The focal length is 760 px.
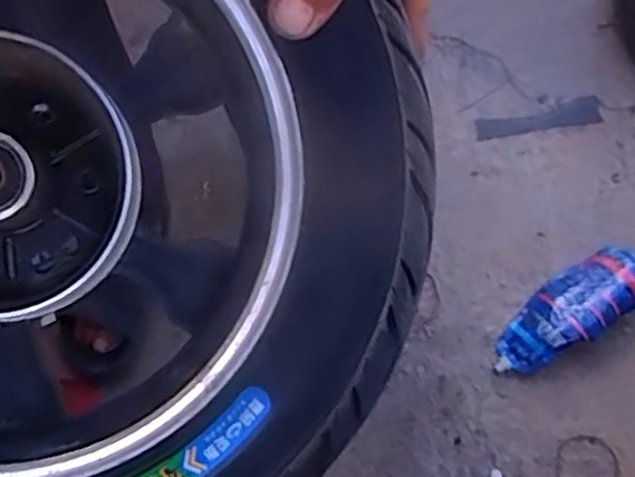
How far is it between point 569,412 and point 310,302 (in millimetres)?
696

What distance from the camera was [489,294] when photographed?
3.288 ft

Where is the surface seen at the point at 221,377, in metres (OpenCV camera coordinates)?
(-0.043, 0.061, 0.331)

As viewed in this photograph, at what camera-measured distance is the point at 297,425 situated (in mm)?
326

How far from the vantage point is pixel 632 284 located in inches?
37.27

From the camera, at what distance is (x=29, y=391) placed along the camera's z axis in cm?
35.6

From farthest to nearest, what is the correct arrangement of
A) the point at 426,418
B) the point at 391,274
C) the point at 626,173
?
the point at 626,173
the point at 426,418
the point at 391,274

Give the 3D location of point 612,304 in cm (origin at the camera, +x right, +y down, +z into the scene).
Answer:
(35.5, 8.2, 94.6)

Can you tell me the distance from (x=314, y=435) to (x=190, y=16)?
0.647 feet

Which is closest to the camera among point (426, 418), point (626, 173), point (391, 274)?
point (391, 274)

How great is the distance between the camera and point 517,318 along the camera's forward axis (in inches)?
38.36

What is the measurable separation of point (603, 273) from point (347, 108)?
72.0 cm

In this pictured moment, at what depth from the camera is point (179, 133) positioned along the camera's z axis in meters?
0.37

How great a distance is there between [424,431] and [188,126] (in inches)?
25.37

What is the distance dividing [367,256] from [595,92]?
3.031 ft

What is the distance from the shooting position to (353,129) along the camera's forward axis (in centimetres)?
33.9

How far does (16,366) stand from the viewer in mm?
352

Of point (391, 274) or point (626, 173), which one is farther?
point (626, 173)

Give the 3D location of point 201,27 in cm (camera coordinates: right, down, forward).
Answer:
(-5.4, -9.6, 35.3)

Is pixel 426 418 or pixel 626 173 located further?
pixel 626 173

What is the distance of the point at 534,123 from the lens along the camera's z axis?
1120mm

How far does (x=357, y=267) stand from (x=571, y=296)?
701 mm
